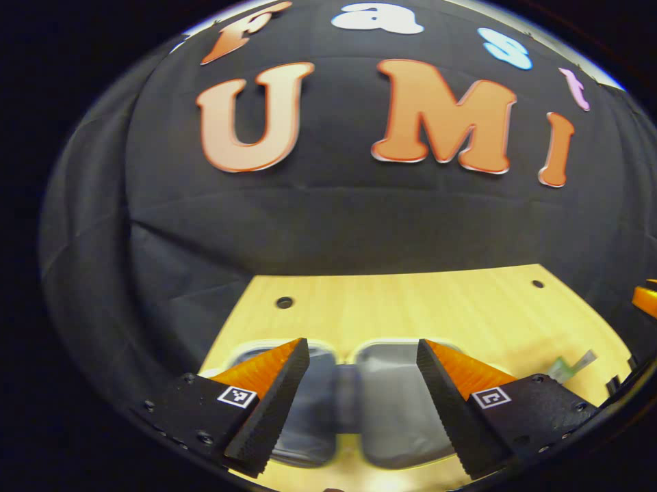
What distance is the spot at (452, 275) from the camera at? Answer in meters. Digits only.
0.68
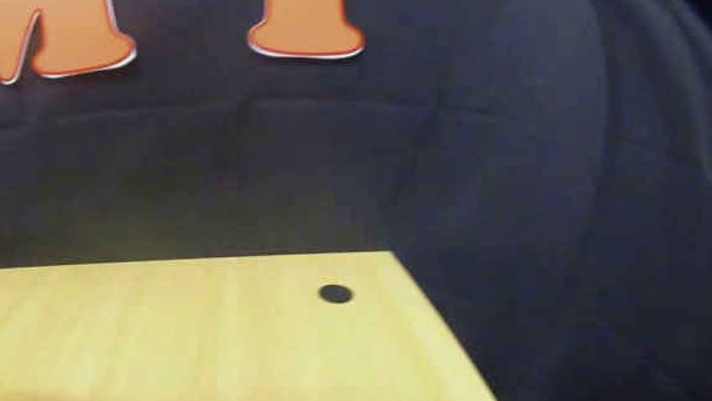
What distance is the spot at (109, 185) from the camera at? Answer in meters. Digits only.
0.55
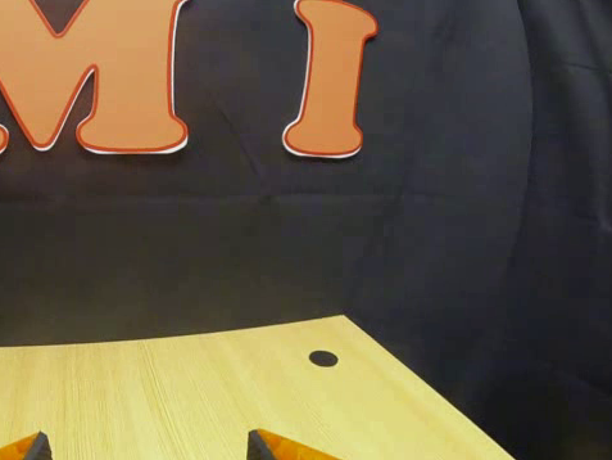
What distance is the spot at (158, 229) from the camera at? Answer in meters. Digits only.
0.59
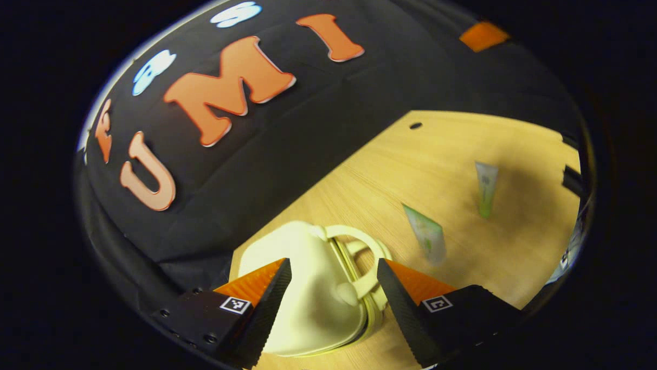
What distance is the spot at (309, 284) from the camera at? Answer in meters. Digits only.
0.19
